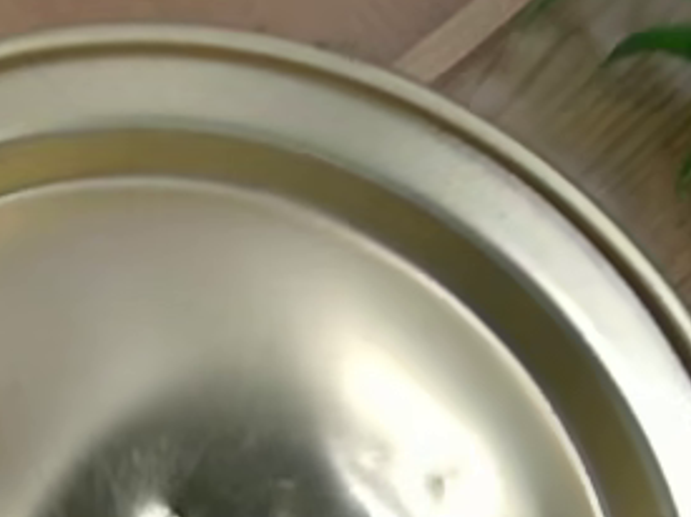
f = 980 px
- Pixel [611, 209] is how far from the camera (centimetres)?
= 25.9
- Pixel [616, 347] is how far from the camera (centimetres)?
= 14.9
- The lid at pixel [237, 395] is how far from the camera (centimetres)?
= 14.9
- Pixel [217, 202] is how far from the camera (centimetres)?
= 15.3
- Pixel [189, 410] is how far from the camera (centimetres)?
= 14.7
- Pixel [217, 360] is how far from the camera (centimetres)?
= 14.9
